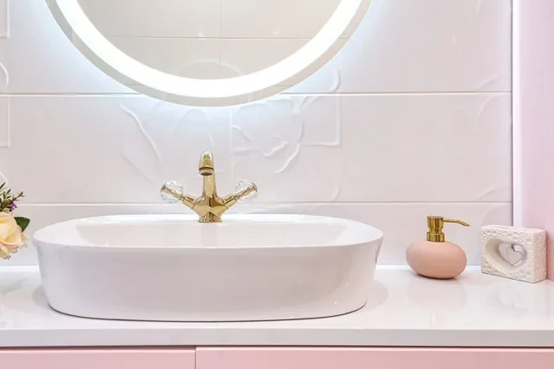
Operator: How far apart are the white textured box located at (513, 252) and the pink soap dispenser located at (436, 252) in real space, point to point? (Unit: millimeters) Digits only.
Robot: 205
Operator: Which is the far one, the white textured box located at (513, 252) or the oval sink basin located at (207, 266)?
Robot: white textured box
Operator: For this image, is the camera closer to the pink soap dispenser located at (436, 252) or not, when compared with the point at (451, 105)? Write 1 for yes and 0 for no.
Robot: 1
Operator: The oval sink basin located at (207, 266) to the point at (451, 105), how far? (Unit: millimeters) Digits only.
Robot: 720
Operator: how far away is the point at (393, 197) from the camera in this shot
(Unit: millimeters) Digits only.
Robot: 1122
